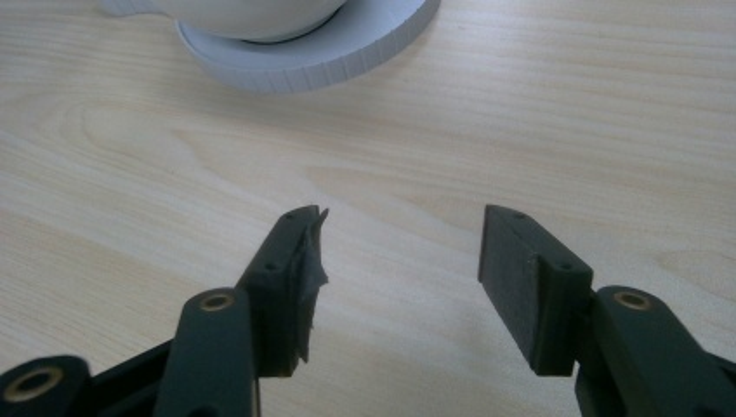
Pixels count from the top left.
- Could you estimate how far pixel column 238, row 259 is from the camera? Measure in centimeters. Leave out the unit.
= 16.5
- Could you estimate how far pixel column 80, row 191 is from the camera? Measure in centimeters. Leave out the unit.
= 19.9
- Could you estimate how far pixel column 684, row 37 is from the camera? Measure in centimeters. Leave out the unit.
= 18.1
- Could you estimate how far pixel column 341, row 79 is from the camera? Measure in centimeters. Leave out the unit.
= 20.2
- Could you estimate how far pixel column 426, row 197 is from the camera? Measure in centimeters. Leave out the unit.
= 16.5
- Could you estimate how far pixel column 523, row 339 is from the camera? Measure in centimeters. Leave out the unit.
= 8.0
